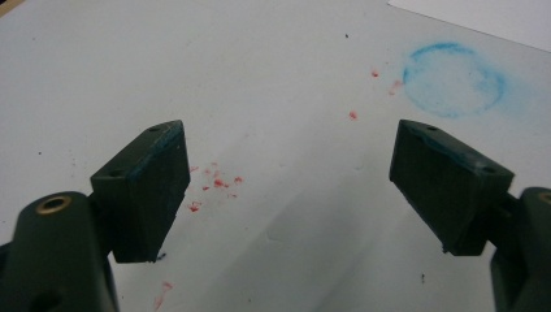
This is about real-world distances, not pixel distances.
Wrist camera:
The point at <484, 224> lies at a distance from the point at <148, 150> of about 9.3 centimeters.
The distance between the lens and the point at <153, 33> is 21.8 centimeters.
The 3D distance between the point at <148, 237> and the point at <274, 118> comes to 9.6 centimeters.
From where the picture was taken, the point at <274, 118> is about 15.6 centimeters away.
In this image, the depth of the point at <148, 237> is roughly 7.6 centimeters.
